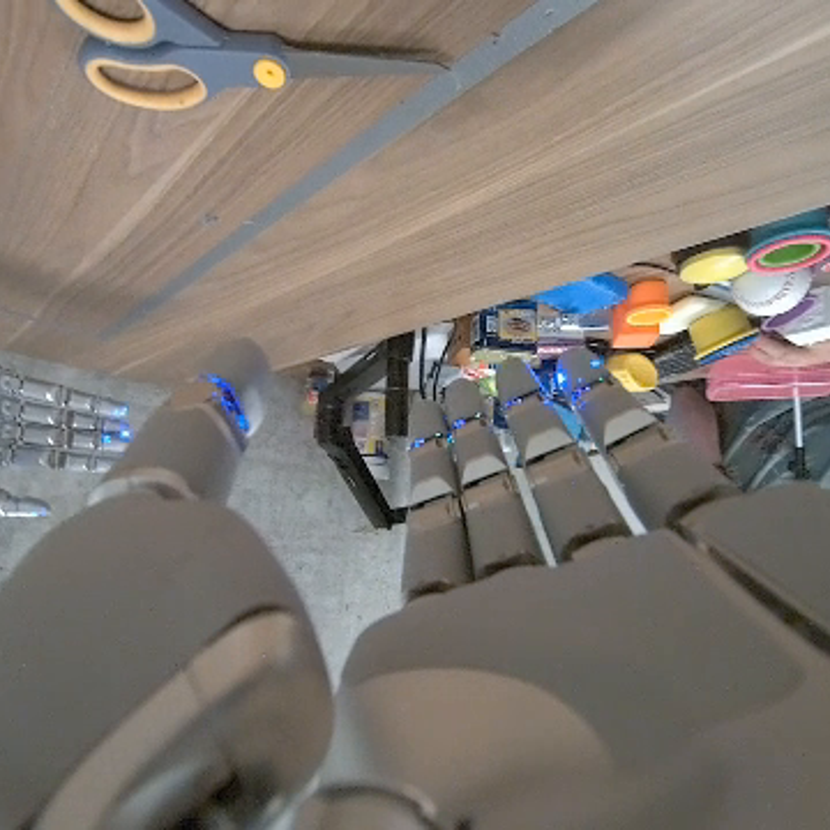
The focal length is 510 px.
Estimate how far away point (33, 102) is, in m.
0.318
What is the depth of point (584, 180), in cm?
36.2
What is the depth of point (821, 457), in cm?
112.8
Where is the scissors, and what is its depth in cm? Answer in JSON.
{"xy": [171, 42], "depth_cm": 26.1}
